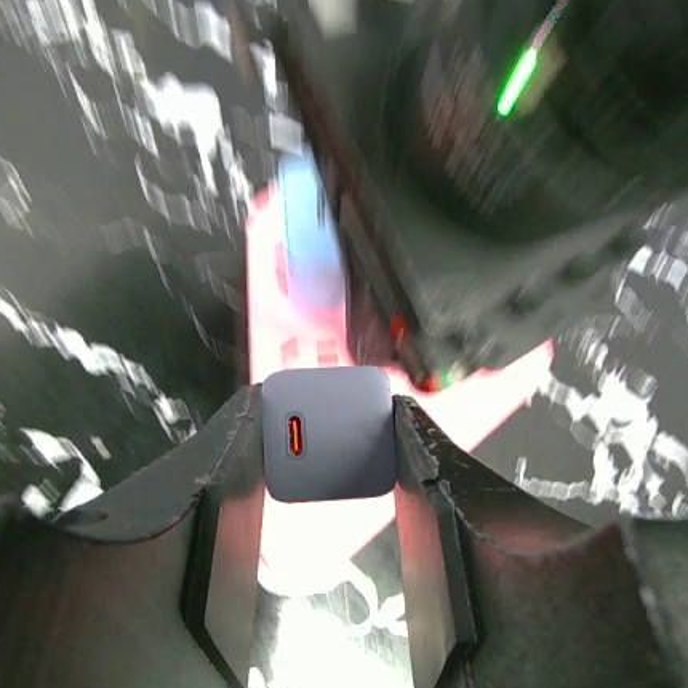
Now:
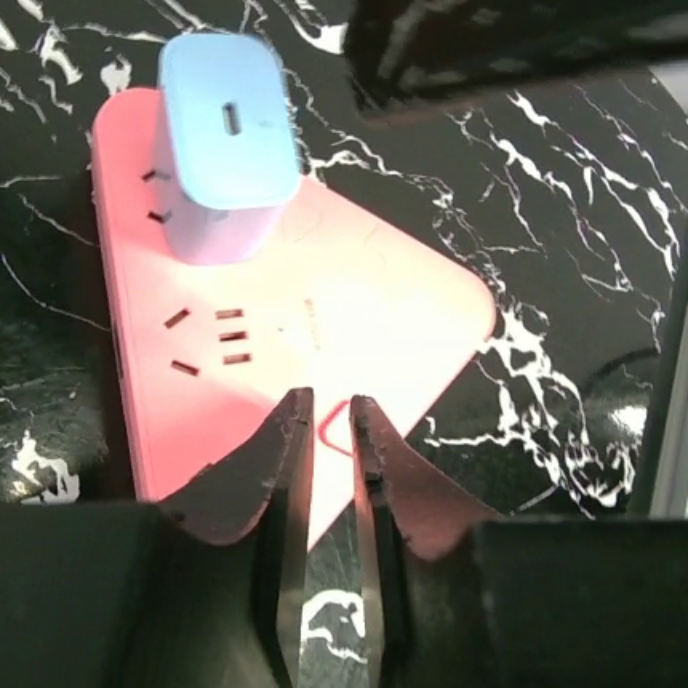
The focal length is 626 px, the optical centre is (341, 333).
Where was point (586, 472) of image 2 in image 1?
out of view
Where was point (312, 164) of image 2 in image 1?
hidden
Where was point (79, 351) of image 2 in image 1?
[234, 375]
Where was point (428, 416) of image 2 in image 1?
[519, 459]
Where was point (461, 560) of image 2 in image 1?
on the gripper
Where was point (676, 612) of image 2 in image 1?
on the gripper
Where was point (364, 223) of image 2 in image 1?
hidden
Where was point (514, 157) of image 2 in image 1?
hidden
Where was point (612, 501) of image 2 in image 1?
out of view
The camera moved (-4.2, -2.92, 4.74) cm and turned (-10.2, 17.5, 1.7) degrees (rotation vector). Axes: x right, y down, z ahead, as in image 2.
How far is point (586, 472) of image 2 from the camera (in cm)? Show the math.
Match in image 1: out of view, so can't triangulate
Estimated depth ~ 28.7 cm
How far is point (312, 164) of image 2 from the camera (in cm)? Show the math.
Match in image 1: hidden, so can't triangulate
Estimated depth ~ 24.3 cm
